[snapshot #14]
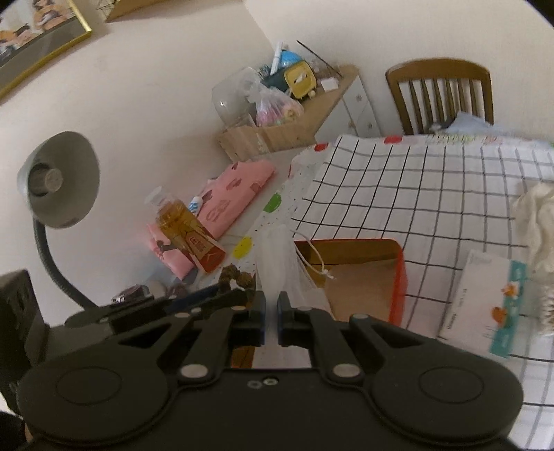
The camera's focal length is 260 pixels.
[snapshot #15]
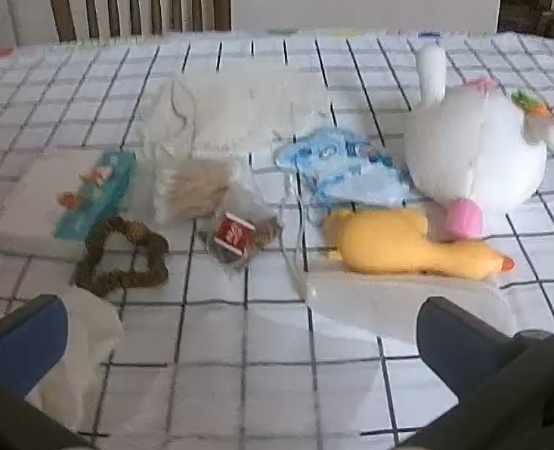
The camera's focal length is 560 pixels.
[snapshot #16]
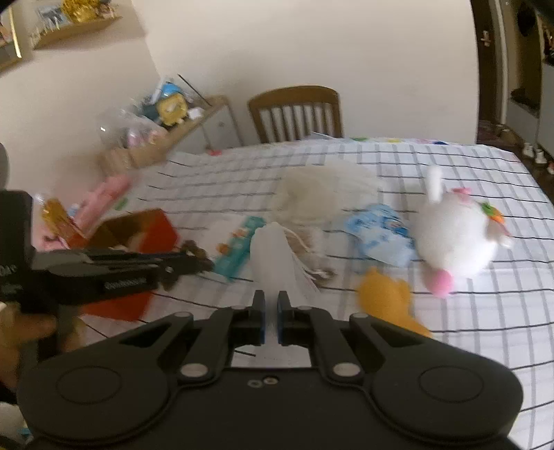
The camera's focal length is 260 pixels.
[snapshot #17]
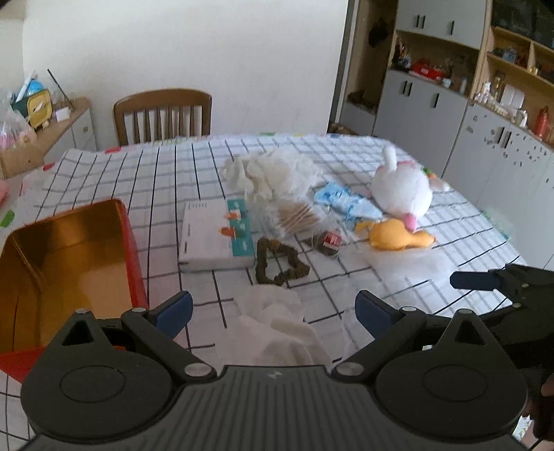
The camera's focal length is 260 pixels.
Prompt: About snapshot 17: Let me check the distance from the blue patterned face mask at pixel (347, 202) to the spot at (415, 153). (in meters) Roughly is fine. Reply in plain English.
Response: The distance is about 2.23 meters.

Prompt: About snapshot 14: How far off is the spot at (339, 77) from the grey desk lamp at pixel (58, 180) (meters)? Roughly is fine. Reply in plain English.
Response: I'd say 1.03 meters.

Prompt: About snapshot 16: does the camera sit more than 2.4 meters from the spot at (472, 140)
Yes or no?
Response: No

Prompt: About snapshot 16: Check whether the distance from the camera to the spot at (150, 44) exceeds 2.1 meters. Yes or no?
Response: No

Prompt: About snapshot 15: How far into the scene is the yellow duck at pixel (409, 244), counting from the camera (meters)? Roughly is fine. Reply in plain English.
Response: The depth is 0.34 meters.

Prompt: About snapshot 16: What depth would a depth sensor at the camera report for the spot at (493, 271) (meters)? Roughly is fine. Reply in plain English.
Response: Depth: 0.22 meters.

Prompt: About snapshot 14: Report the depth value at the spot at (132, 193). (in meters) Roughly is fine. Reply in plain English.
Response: The depth is 0.64 meters.

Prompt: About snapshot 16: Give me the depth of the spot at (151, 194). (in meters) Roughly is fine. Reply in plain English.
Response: Close to 0.59 meters.

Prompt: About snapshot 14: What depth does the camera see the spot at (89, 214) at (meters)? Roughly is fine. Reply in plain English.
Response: 0.55 meters from the camera.

